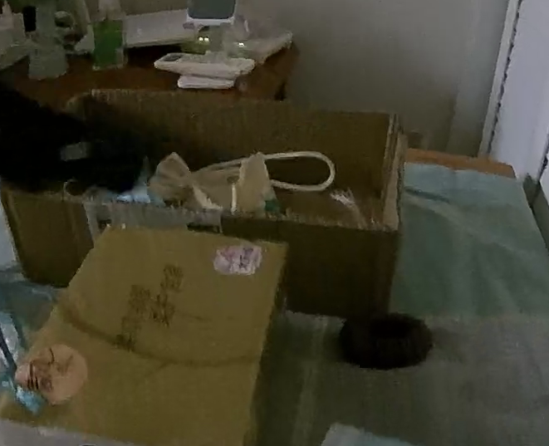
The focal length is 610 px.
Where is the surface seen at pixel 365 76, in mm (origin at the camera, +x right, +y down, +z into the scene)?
(150, -249, 1024)

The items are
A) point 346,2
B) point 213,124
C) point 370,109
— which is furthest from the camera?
point 370,109

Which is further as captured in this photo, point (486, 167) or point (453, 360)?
point (486, 167)

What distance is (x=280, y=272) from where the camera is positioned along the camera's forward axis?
0.278 m

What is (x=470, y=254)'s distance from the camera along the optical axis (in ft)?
1.267

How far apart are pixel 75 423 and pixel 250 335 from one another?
77 millimetres

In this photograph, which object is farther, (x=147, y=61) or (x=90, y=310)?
(x=147, y=61)

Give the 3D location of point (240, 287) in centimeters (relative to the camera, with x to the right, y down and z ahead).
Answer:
(-1.5, 2.7, 26.4)

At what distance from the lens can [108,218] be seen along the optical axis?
1.051 ft

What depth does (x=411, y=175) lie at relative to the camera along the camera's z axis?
1.559ft

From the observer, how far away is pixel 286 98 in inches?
42.03

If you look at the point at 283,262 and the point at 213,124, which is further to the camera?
the point at 213,124

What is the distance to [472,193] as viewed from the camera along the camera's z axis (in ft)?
1.501

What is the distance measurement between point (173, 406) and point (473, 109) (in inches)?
35.67

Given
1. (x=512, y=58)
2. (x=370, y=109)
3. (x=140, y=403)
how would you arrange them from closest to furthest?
(x=140, y=403) → (x=512, y=58) → (x=370, y=109)

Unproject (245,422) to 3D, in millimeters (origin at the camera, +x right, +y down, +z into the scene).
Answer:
(-10, 68, 206)

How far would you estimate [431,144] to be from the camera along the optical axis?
42.11 inches

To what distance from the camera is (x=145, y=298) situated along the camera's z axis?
0.255 meters

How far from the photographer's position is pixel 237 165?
0.430 m

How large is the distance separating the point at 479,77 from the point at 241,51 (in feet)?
1.295

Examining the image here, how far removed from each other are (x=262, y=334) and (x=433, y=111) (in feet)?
2.869

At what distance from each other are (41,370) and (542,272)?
304mm

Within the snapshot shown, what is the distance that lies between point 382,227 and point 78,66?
0.726 meters
